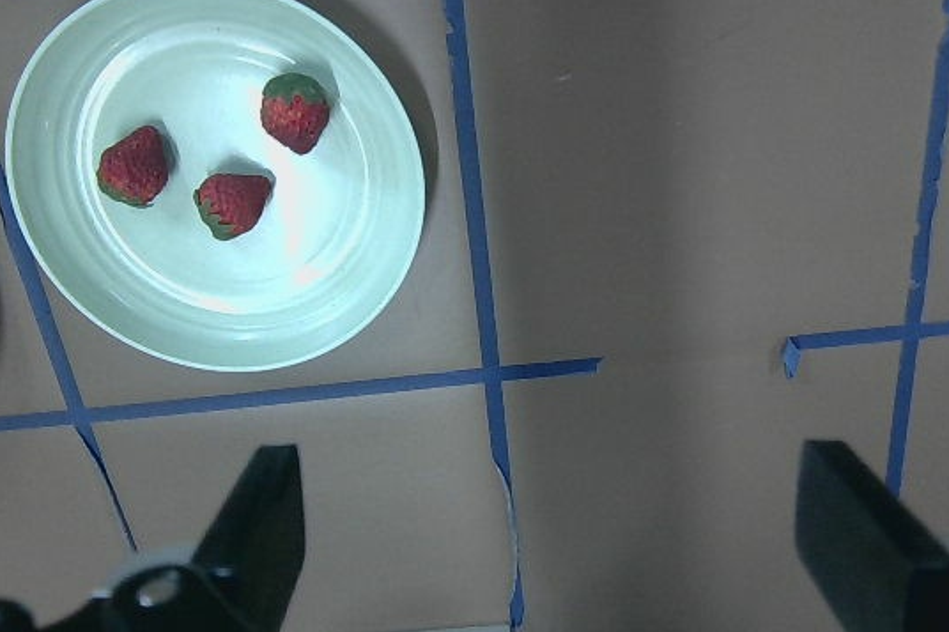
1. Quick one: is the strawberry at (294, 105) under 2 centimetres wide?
No.
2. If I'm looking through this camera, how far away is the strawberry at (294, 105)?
37.5 centimetres.
